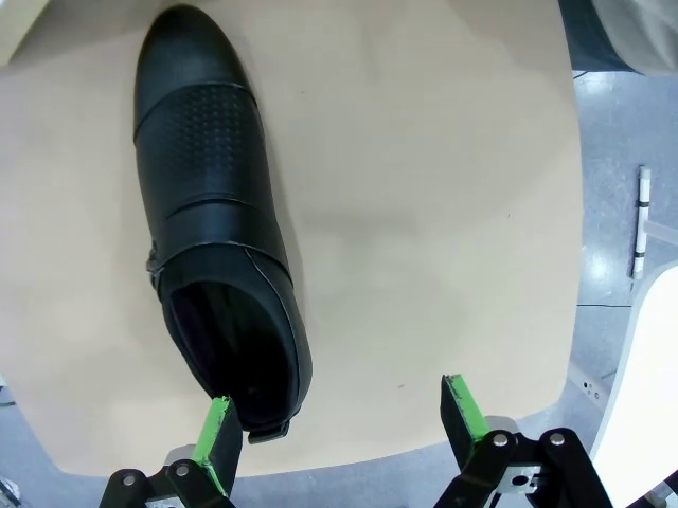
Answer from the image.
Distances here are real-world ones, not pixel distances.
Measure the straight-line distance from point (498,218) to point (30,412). Somewhere around 50.6 cm.
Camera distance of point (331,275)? It's 28.2 cm away.
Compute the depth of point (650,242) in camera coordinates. I'd estimate 128.3 cm.
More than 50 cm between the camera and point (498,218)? no
